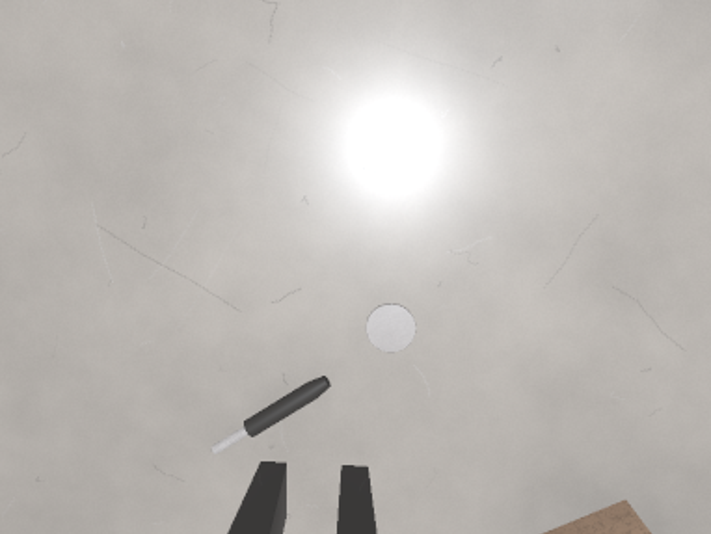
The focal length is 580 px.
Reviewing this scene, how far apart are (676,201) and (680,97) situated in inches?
1.46

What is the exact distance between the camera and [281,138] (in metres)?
0.21

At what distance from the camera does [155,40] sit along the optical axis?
211 millimetres

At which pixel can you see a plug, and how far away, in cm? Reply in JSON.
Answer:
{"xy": [276, 412], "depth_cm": 22.6}

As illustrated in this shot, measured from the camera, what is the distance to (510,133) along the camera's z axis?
21.2cm

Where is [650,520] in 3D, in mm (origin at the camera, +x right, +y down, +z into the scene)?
(120, 104, 236)

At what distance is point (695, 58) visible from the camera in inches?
8.11

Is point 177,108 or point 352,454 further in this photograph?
point 352,454

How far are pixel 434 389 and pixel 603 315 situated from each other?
71 mm

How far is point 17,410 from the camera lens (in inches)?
9.35

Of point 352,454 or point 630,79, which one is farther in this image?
point 352,454

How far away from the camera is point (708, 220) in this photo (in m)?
0.21

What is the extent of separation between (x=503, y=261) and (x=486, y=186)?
0.095 feet

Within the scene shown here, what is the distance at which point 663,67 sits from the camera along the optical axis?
0.679 ft

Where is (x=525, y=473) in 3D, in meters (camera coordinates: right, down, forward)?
(0.069, 0.084, 0.234)

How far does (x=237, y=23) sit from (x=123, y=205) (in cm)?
8.0

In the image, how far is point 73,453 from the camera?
0.787 ft

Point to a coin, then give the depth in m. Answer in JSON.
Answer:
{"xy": [391, 328], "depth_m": 0.224}
